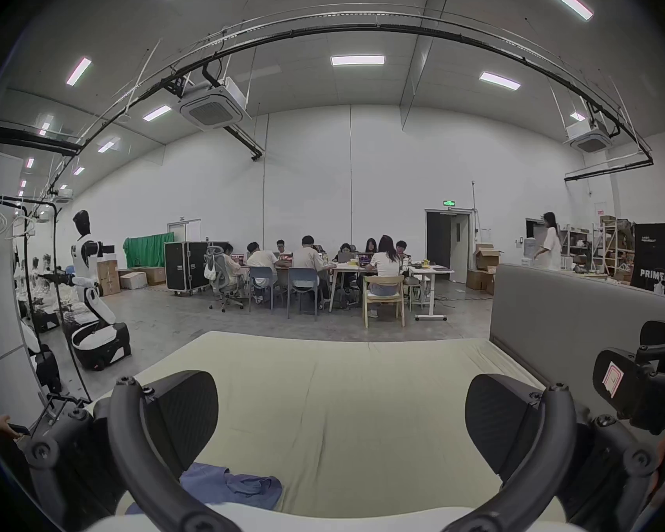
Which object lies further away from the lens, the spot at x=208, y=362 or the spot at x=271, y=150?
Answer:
The spot at x=271, y=150
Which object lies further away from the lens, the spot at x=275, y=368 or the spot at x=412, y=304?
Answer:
The spot at x=412, y=304
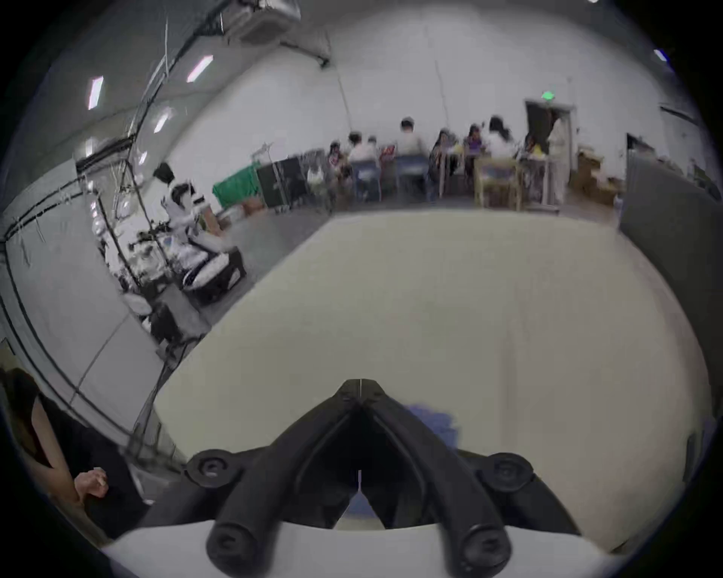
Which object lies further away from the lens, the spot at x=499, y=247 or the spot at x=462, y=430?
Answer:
The spot at x=499, y=247
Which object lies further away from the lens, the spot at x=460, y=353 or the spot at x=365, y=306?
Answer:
The spot at x=365, y=306
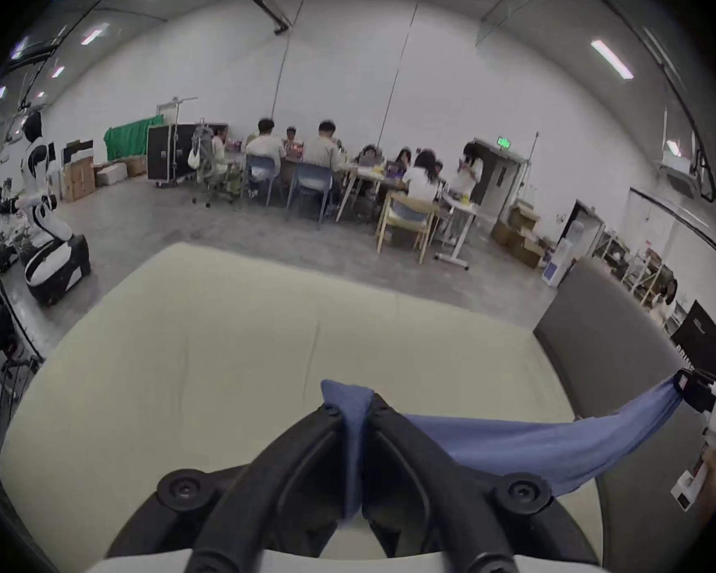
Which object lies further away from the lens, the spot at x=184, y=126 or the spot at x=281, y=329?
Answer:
The spot at x=184, y=126
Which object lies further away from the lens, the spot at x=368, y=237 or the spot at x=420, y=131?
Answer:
The spot at x=420, y=131
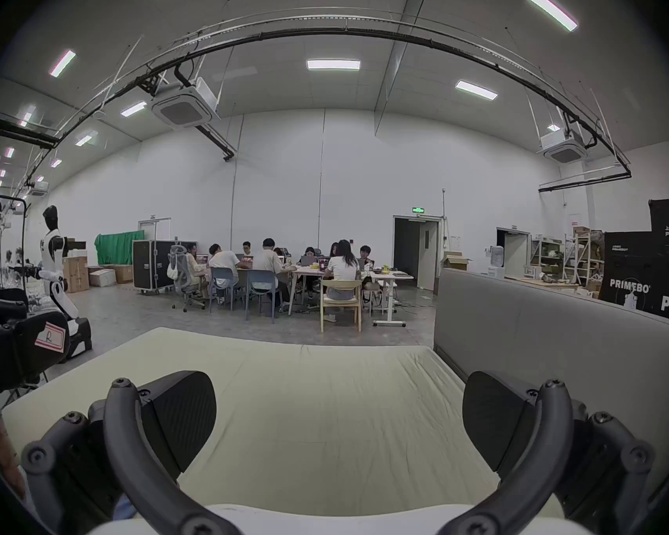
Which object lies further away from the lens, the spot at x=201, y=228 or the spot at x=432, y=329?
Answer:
The spot at x=201, y=228
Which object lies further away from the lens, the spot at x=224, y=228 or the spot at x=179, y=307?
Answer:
The spot at x=224, y=228
